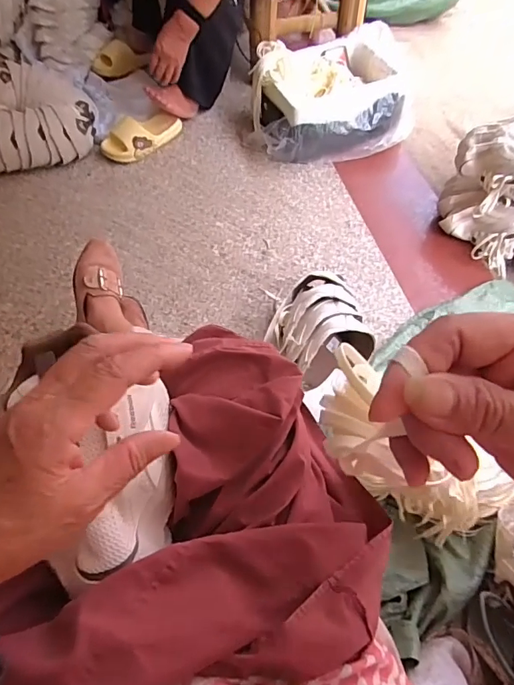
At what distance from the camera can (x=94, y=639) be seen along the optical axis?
0.964 ft

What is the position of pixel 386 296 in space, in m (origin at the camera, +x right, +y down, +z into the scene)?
(0.293, -0.104, 1.015)

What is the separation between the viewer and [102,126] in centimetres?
133.1

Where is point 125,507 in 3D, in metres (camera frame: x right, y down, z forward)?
(-0.108, 0.135, 0.369)

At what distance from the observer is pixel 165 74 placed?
1.134 metres

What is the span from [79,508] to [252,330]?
758 mm

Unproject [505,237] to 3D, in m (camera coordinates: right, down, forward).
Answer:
(0.558, -0.235, 1.010)

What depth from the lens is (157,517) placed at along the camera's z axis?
38.9 centimetres

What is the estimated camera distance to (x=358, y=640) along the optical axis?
0.326 meters

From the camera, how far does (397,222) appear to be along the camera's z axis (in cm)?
116.4

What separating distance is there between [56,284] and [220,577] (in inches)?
35.05

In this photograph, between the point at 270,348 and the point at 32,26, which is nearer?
the point at 270,348

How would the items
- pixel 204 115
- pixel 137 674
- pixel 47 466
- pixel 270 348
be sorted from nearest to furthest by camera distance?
pixel 47 466
pixel 137 674
pixel 270 348
pixel 204 115

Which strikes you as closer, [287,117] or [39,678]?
[39,678]

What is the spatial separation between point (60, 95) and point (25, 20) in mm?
411

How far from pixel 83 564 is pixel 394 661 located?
27.2 centimetres

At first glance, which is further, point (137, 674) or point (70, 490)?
point (137, 674)

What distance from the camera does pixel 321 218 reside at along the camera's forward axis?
1143mm

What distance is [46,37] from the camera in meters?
1.432

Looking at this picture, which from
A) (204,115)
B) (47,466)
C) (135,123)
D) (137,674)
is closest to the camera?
(47,466)

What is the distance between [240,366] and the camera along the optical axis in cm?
44.0

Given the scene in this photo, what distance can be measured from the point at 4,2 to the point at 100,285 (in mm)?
1264

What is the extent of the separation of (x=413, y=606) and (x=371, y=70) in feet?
4.318
